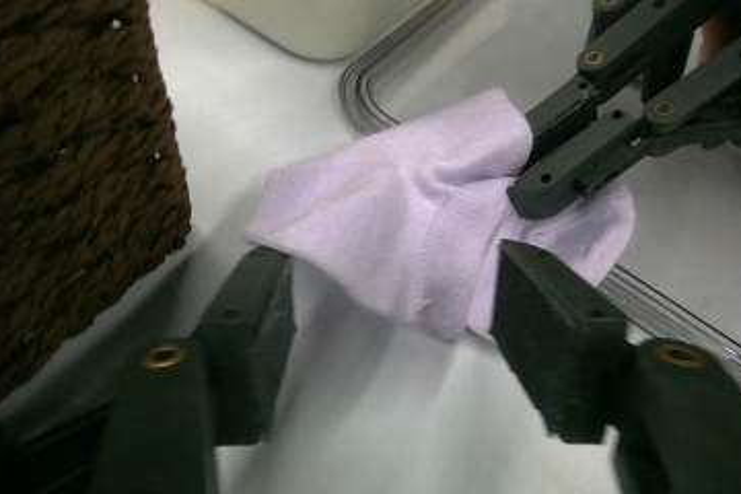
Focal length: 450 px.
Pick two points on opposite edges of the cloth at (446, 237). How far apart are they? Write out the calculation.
Actual span ≈ 6.6 cm
Endpoints: (404, 124), (483, 334)
Span in the image = sqrt((483 - 404)^2 + (334 - 124)^2) = 224 px
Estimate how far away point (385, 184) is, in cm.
10.4
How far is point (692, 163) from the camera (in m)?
0.200
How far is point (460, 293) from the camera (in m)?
0.107
